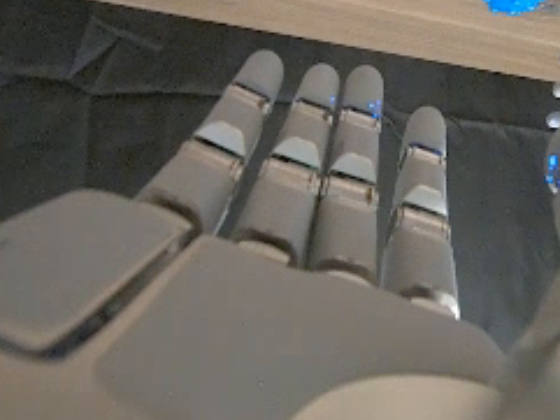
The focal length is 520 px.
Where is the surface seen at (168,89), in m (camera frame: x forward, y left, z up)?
(0.748, 0.145, 0.157)

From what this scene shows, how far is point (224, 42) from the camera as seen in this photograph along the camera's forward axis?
75.0 cm

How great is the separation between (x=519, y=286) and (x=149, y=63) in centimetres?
63.5

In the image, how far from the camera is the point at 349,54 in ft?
2.485

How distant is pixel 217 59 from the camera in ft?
2.462

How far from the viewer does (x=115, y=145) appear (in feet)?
2.446

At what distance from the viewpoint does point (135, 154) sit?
74.8 cm

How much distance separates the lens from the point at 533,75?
0.739m

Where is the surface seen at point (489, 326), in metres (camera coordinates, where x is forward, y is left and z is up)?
(0.782, -0.332, -0.170)

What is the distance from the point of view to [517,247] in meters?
0.783

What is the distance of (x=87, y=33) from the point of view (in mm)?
737

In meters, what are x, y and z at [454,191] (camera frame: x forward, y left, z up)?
(0.775, -0.277, 0.027)

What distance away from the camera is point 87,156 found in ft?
2.441
